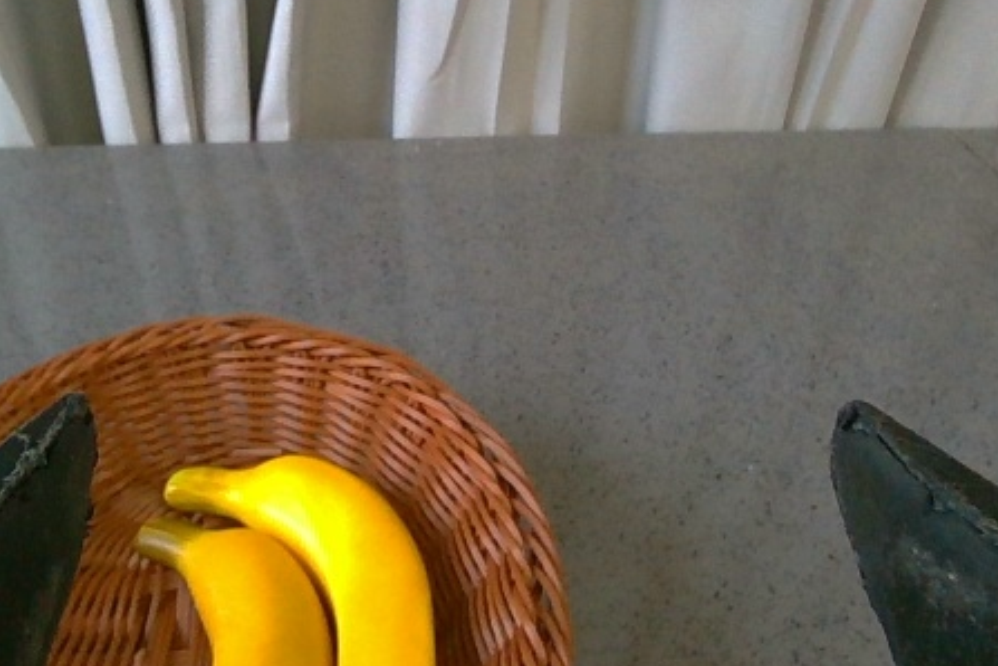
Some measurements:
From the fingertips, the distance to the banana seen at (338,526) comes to 23 centimeters.
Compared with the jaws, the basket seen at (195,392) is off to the left.
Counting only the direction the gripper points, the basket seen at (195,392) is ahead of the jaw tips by 21 centimeters.
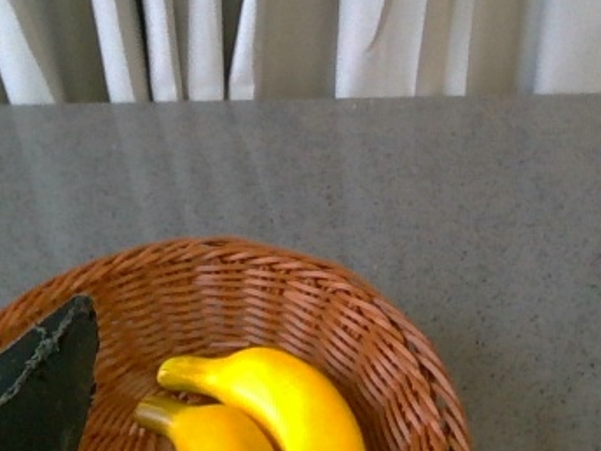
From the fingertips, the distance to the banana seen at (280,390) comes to 24 centimeters.
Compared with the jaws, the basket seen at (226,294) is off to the left.
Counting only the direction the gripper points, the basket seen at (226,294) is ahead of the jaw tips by 21 centimeters.
